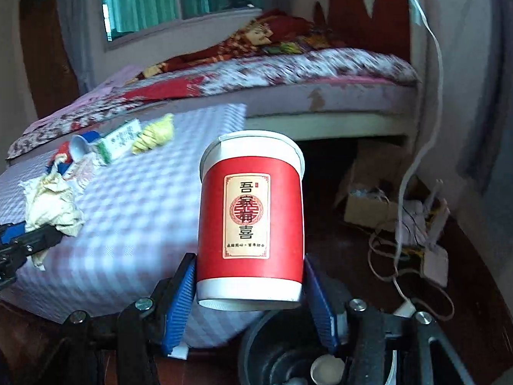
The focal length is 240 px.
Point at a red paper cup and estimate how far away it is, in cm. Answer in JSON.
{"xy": [251, 209], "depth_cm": 9.8}
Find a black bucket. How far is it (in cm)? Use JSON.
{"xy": [279, 349], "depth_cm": 44.0}
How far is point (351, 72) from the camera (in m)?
0.655
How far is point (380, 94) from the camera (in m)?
0.667
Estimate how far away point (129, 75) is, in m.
1.458
